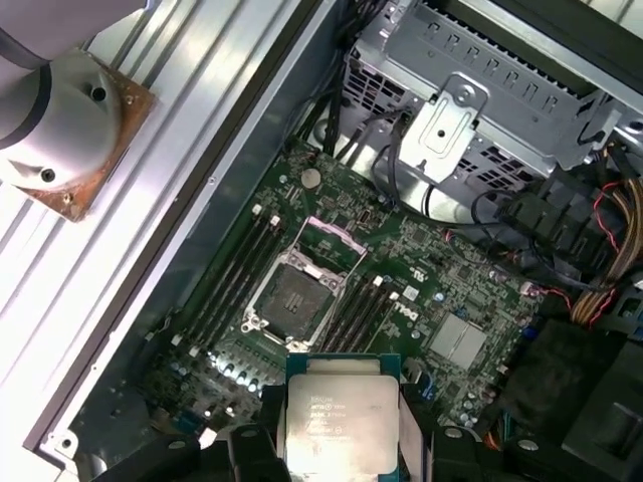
Using depth, how far is the cpu at (341, 423) from the open socket at (293, 299) (centimeters)?
Approximately 24.8 cm
How far is the cpu at (341, 423) from where the picture was taken (centimeters)?
Approximately 15.0 cm
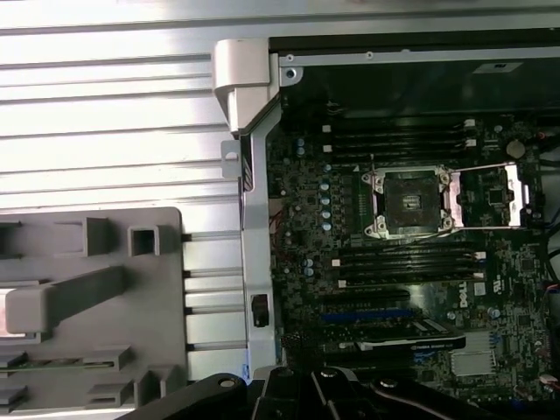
Using depth, how far is the socket at (410, 204) from the spot at pixel (151, 311) (centimeters)?
Approximately 29.7 cm
How far is the spot at pixel (31, 353) from where the picture was taken (centimeters)?
Approximately 36.6 cm
